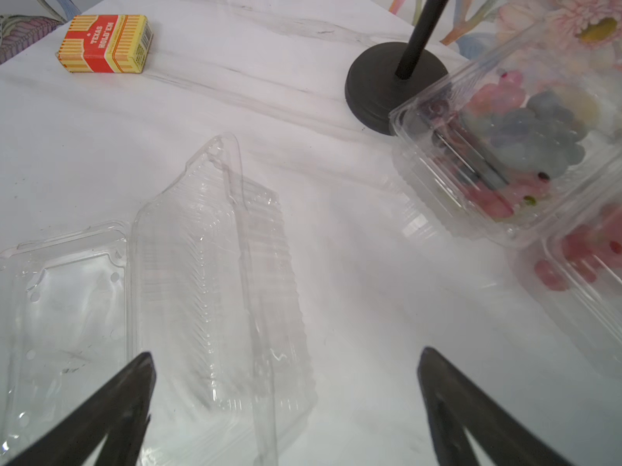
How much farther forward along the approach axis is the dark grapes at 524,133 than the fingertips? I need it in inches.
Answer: The dark grapes at 524,133 is 5.5 inches ahead.
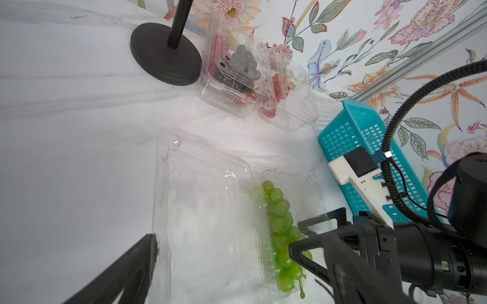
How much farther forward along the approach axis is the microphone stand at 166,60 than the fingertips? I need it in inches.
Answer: The microphone stand at 166,60 is 9.0 inches ahead.
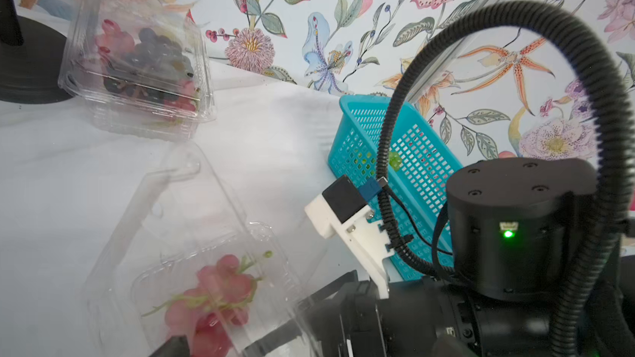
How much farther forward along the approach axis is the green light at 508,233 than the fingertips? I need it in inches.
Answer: The green light at 508,233 is 1.6 inches ahead.
